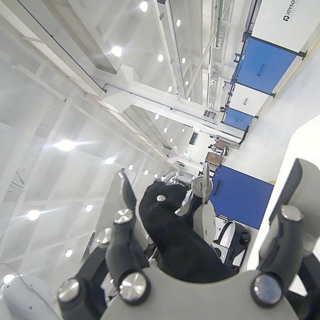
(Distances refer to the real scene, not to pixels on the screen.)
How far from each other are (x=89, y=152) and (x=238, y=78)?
3439 mm

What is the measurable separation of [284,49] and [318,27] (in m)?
0.517

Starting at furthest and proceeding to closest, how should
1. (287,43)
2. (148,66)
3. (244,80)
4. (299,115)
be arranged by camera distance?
(148,66)
(244,80)
(287,43)
(299,115)

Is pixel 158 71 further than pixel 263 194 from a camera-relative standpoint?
Yes

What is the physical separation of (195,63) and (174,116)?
8.961 feet

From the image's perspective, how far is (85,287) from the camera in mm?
74

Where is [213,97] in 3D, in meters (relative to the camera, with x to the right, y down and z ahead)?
(1.656, -2.041, 5.695)

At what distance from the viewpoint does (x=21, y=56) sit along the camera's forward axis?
249.3 centimetres

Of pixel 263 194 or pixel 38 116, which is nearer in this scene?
pixel 263 194

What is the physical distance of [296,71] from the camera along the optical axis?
2.781 metres

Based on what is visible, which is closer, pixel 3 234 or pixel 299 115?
pixel 299 115

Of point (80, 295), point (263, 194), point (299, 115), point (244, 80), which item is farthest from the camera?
point (244, 80)

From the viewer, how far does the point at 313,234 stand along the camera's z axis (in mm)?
69

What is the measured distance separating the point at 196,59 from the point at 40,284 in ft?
20.547

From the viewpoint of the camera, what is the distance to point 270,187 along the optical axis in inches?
46.93

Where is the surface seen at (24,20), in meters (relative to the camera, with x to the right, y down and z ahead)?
(-1.458, -1.502, 2.013)

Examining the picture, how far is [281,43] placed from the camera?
2.542 meters

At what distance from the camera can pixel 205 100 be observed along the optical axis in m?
5.844

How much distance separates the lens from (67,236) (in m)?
4.260

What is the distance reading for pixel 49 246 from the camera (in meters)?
3.884

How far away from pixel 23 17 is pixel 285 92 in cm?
385.2

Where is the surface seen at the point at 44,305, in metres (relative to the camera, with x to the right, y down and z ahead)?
(-0.270, 0.334, 0.419)

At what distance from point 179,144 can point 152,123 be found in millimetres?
958
